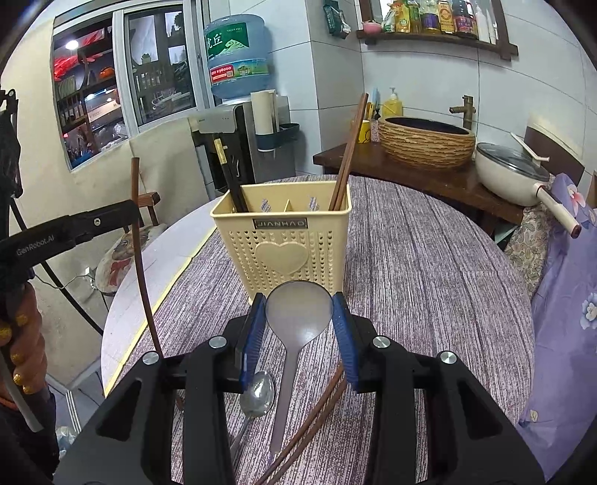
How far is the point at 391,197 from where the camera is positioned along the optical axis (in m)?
0.529

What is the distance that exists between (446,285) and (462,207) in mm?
440

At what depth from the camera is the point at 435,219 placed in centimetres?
44.0

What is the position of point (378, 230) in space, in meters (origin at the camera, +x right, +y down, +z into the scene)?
(0.155, -0.021, 0.431)

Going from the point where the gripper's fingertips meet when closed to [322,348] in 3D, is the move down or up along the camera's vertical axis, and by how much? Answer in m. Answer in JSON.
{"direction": "down", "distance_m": 0.093}

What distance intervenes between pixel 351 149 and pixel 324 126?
741 millimetres

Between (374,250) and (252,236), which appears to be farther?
(374,250)

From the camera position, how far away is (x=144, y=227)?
2.534 ft

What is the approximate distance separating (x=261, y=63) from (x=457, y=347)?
3.428 ft

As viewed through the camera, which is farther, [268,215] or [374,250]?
[374,250]

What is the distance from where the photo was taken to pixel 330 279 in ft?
0.853

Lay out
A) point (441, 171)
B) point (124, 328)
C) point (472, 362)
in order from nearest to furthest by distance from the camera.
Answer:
point (472, 362) < point (124, 328) < point (441, 171)

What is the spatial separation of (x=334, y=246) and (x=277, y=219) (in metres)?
0.063

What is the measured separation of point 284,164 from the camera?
992 millimetres

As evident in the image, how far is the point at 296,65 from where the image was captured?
735mm

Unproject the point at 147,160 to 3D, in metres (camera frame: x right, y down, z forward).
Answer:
(-0.670, -0.353, 0.809)

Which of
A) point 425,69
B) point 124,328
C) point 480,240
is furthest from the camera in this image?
point 425,69

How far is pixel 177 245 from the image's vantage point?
18.03 inches

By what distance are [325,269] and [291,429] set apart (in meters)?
0.182

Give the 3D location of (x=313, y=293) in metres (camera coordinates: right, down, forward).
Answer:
(0.008, 0.031, 0.132)

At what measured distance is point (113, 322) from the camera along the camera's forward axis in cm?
29.2

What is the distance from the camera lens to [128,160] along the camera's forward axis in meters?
0.738

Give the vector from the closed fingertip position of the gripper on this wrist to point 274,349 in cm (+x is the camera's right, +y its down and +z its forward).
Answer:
(-3.2, 9.7, 13.0)

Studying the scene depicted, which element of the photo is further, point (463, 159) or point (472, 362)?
point (463, 159)

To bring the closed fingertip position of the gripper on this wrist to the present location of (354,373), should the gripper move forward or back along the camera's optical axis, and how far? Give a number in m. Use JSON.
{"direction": "back", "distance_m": 0.065}

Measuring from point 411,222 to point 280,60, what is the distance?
0.862 metres

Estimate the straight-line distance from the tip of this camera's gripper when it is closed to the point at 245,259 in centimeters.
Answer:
14.3
